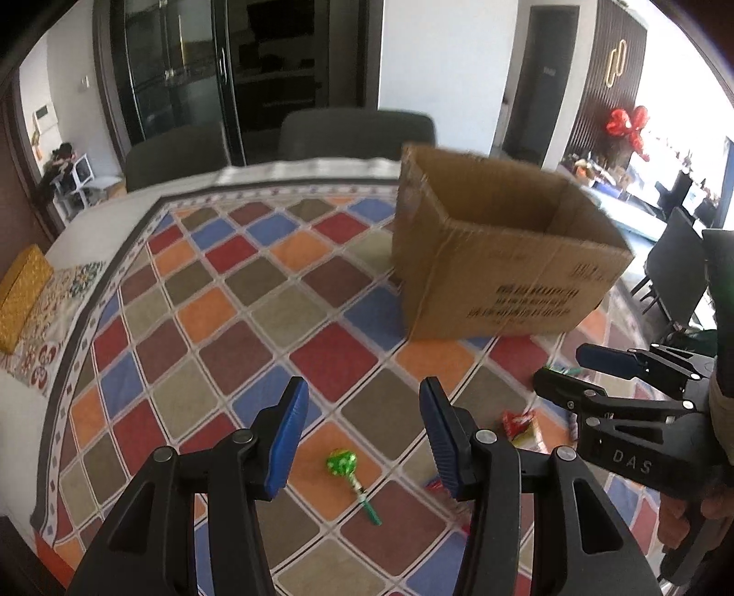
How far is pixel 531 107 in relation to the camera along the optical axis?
2095 mm

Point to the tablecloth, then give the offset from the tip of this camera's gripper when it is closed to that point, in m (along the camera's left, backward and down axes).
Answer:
(220,321), offset (0.166, -0.167, -0.024)

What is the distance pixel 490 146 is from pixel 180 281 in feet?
4.842

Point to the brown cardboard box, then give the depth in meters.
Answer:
[499, 271], 0.200 meters

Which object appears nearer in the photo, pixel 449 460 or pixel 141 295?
pixel 449 460

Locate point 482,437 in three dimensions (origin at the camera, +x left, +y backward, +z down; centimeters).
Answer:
(-3.6, -7.4, 3.8)

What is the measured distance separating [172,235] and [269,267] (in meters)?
0.234

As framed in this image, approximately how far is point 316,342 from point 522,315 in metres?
0.214

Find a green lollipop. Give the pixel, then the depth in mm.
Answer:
(341, 462), 195 mm

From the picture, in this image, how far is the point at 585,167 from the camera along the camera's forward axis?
58.89 inches

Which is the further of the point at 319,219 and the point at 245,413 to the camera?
the point at 319,219

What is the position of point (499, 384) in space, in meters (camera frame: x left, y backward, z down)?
(-0.140, -0.261, 0.075)

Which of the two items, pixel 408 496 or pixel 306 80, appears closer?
pixel 408 496

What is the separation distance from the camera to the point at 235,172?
0.540 meters

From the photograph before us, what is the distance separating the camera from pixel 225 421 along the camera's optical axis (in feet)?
0.755

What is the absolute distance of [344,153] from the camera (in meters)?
0.570

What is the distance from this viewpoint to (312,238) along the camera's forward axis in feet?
1.272

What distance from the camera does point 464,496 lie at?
0.063 metres

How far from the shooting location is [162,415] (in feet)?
0.736

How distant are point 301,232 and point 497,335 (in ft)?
0.984
